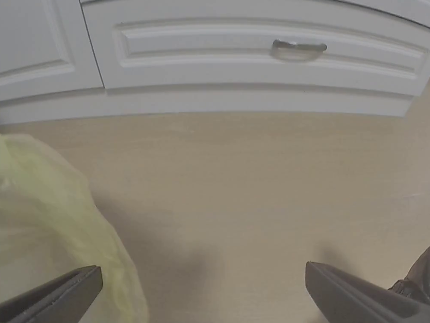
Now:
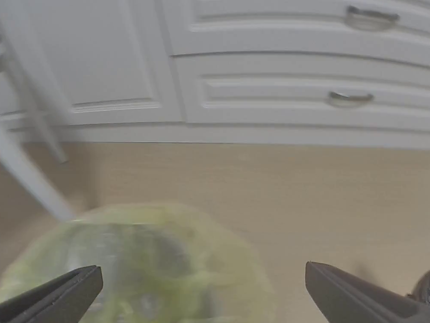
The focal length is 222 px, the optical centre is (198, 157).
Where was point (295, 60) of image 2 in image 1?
[229, 0]
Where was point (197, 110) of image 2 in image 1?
[117, 71]
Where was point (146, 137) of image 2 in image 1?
[65, 111]
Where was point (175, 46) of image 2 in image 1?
out of view
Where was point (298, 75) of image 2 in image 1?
[234, 19]
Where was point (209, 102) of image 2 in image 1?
[130, 60]
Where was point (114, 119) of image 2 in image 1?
[28, 91]
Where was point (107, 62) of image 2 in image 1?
[14, 19]
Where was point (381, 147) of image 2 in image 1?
[338, 114]
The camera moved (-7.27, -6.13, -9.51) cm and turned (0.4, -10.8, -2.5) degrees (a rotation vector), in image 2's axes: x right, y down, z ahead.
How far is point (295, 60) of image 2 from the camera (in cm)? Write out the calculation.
Same point in image 1: (229, 0)
Lens distortion: too large to triangulate
Estimated depth ≈ 40.3 cm
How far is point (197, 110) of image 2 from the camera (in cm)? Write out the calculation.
Same point in image 1: (117, 71)
Lens distortion: too large to triangulate
Estimated depth ≈ 54.0 cm
